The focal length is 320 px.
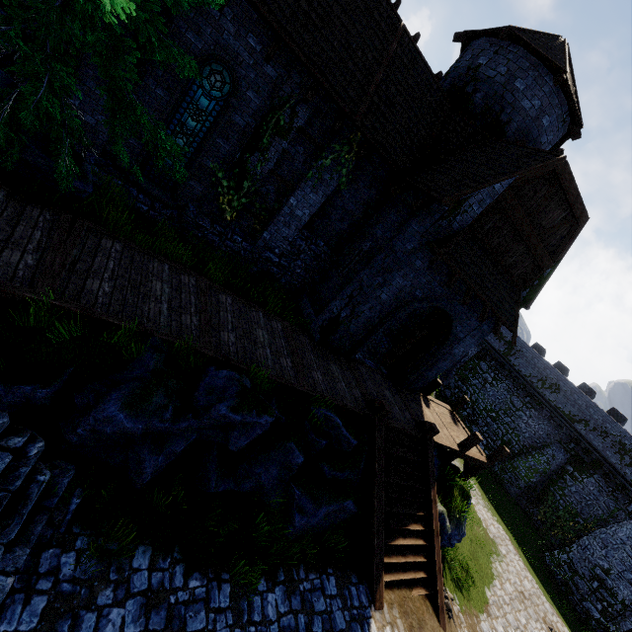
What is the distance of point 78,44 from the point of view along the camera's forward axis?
546 cm

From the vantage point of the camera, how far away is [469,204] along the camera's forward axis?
30.0 feet

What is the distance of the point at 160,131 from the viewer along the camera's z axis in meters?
6.35

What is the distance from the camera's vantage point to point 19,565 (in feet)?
13.4

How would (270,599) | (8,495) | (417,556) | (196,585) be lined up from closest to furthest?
(8,495)
(196,585)
(270,599)
(417,556)

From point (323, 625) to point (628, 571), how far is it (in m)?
25.3

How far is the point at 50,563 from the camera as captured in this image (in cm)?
441

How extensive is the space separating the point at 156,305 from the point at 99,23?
4.91 m

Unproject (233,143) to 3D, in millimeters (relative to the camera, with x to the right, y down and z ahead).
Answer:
(-2450, -5121, 9391)

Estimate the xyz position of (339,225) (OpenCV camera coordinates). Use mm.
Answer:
(869, -3384, 11836)

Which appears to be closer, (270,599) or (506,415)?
(270,599)

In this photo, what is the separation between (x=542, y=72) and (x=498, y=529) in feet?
79.6

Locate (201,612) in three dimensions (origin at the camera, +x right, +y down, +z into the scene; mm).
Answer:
(-1865, 4853, 5168)

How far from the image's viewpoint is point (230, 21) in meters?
7.81

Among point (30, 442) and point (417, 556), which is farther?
point (417, 556)

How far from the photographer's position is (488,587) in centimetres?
1484

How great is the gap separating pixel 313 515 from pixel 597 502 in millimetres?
29873

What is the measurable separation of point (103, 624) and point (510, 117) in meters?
16.8

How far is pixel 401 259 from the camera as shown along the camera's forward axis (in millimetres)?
9703

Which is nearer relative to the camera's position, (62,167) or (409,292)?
(62,167)

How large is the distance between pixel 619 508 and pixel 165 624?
32.8m

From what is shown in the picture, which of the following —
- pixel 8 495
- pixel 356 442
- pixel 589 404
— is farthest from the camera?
pixel 589 404

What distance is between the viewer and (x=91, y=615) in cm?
432
